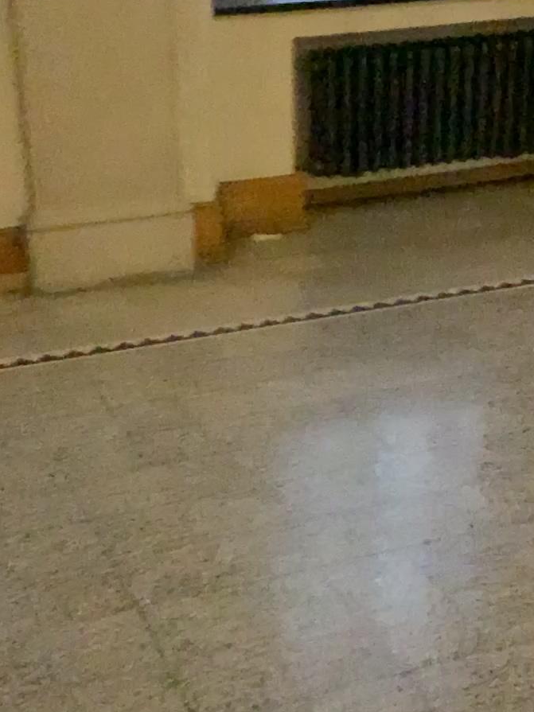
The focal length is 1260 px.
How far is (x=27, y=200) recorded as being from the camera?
4.38m

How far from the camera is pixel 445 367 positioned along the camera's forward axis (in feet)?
12.1

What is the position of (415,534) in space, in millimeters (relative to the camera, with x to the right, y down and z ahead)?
(331, 400, 2824)

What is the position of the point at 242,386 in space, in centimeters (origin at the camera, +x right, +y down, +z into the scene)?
(-7, 9, 362)

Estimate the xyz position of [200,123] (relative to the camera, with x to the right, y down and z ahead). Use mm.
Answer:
(-251, -877, 4744)

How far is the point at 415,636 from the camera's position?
2.47 meters

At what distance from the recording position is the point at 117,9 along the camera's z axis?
13.9ft

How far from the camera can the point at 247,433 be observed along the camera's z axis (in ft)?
10.9

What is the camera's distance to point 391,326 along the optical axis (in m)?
4.04

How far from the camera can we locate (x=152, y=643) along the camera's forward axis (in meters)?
2.47

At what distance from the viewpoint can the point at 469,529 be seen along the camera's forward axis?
2843mm

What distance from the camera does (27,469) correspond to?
3162 millimetres
